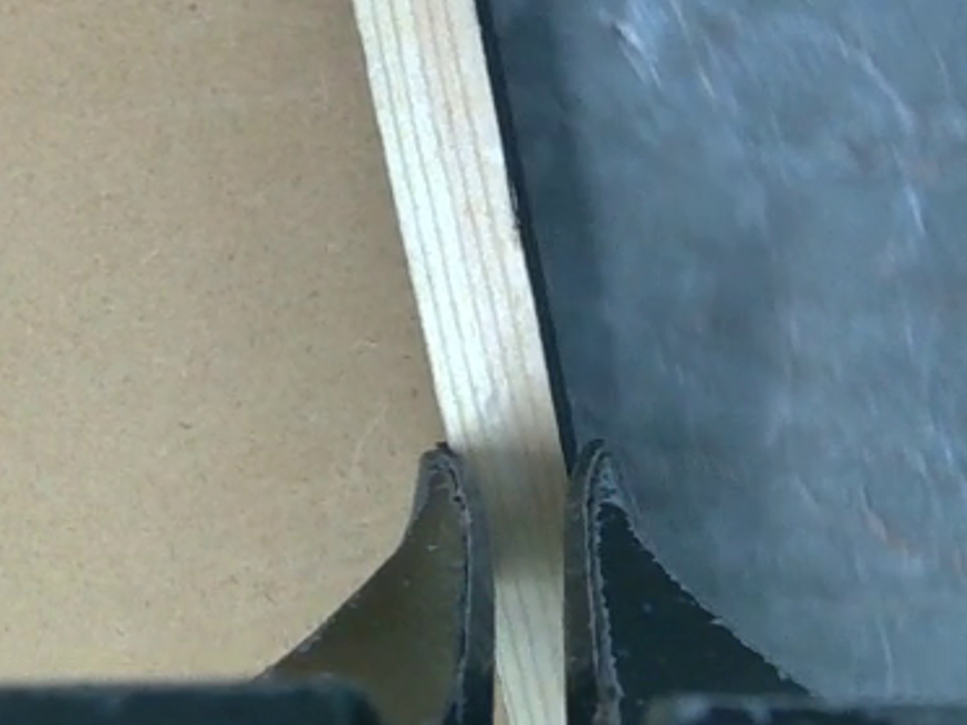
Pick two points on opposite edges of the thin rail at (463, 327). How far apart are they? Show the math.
Real span ≈ 1.4 cm
Edges: (424, 336), (536, 312)
Span in the image = √((536 − 424)² + (336 − 312)²) = 115 px
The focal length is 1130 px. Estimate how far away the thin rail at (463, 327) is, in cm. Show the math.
Distance from the camera = focal length × real span ÷ span in the image = 1130 × 1.4 ÷ 115 = 13.8 cm
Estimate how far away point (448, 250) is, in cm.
14.1
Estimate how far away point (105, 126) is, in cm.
14.9
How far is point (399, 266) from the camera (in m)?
0.15
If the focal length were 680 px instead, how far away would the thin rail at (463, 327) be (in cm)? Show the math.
Distance from the camera = focal length × real span ÷ span in the image = 680 × 1.4 ÷ 115 = 8.3 cm
